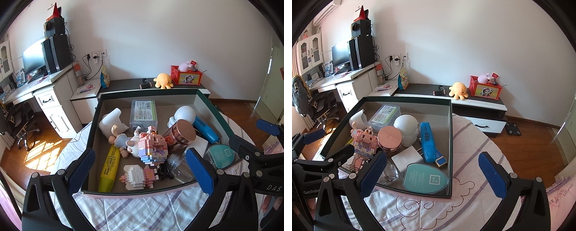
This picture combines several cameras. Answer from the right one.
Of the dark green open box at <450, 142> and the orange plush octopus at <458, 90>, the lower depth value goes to the dark green open box.
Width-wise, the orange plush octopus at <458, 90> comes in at 16.0 centimeters.
